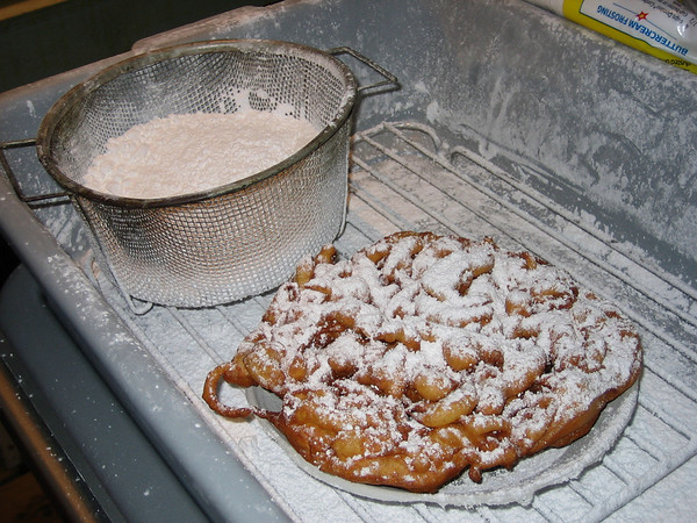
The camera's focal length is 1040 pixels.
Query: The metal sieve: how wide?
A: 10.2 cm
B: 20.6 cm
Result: B
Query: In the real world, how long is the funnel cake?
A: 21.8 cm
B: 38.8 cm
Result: A
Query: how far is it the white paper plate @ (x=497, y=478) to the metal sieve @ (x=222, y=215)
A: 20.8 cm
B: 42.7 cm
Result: A
